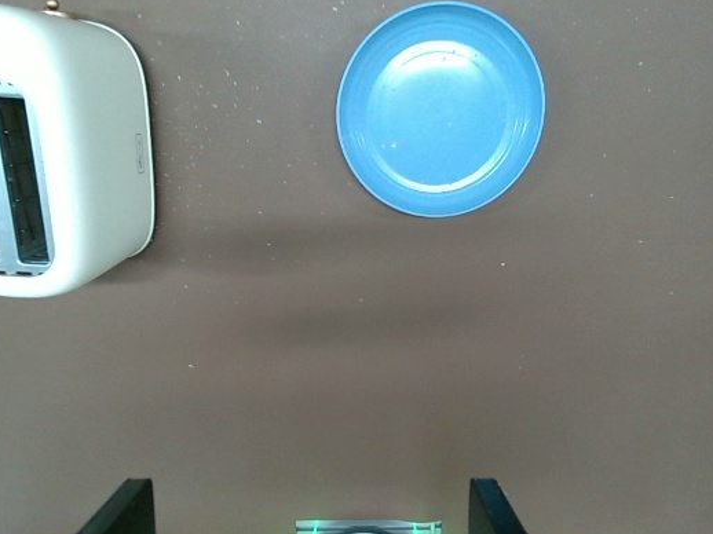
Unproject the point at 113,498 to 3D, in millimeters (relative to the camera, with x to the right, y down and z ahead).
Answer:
(-63, 60, 134)

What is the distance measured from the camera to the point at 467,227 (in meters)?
0.576

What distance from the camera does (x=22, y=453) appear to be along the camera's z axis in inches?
26.57

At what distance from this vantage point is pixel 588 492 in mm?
677

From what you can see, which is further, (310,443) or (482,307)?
(310,443)

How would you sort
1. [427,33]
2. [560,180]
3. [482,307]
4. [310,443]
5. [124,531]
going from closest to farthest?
[124,531], [427,33], [560,180], [482,307], [310,443]

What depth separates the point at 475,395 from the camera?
63.8 centimetres

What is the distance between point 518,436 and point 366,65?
1.531 feet

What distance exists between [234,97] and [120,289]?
0.833ft

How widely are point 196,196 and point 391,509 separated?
469 mm

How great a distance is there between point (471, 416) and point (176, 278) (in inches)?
15.18

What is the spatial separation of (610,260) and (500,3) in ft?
0.949

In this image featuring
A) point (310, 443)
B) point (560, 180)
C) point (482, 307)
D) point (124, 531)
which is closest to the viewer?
point (124, 531)

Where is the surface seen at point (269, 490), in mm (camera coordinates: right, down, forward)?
(-115, 294, 685)

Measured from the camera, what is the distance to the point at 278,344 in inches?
24.48

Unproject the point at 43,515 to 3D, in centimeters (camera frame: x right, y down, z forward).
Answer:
(-43.0, 34.1, 70.5)

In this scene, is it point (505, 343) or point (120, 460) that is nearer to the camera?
point (505, 343)

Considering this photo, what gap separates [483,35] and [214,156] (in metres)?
0.290

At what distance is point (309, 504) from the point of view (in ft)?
2.267

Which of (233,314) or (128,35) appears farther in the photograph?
(233,314)

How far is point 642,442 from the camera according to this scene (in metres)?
0.654

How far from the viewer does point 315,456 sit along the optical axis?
0.668 meters

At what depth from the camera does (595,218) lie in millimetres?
571
